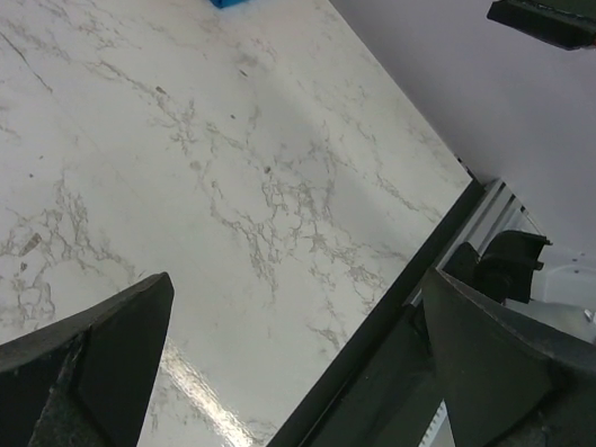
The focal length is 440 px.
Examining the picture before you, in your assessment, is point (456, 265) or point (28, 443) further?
point (456, 265)

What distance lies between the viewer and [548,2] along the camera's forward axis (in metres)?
0.307

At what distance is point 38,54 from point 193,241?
0.869 ft

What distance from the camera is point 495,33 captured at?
717mm

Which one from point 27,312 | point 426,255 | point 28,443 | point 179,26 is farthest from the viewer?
point 426,255

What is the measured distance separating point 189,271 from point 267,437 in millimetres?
189

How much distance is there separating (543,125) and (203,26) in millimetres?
578

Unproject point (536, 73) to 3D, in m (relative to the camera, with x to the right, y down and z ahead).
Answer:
(0.389, -0.244, 0.712)

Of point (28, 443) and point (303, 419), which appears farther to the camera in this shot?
point (303, 419)

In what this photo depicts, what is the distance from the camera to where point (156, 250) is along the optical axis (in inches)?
18.28

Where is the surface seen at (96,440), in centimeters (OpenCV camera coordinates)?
(-4.4, 4.7, 9.5)

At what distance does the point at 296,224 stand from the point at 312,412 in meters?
0.224

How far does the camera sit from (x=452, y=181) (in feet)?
2.510

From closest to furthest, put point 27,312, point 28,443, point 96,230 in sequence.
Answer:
1. point 28,443
2. point 27,312
3. point 96,230

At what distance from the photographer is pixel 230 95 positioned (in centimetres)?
59.1

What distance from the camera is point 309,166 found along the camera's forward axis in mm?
614

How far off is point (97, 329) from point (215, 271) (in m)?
0.398

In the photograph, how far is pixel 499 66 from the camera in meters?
0.740

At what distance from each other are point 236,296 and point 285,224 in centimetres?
11.8

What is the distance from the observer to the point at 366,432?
0.504m

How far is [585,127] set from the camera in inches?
27.98

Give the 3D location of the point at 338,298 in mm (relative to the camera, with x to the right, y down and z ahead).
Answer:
(51, 95, 557)

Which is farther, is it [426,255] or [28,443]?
[426,255]
